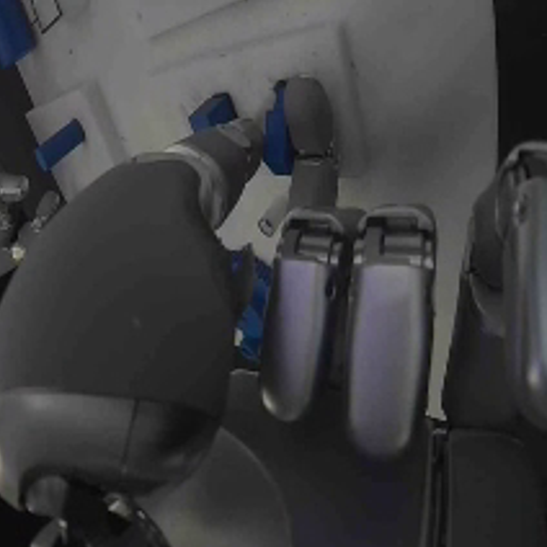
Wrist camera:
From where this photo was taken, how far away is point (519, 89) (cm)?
9.1
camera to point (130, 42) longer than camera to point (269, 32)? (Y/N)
Y
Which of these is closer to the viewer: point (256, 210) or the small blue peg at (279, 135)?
small blue peg at (279, 135)
